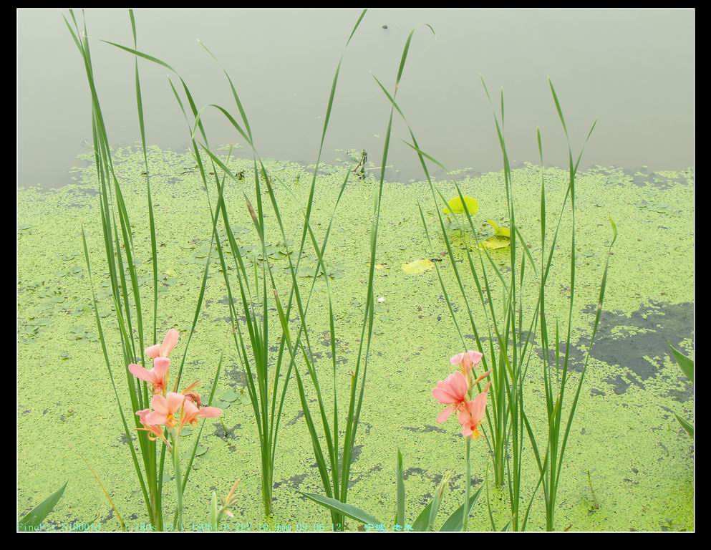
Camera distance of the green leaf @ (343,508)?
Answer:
2.244 m
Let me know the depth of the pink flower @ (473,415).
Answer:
2.086 m
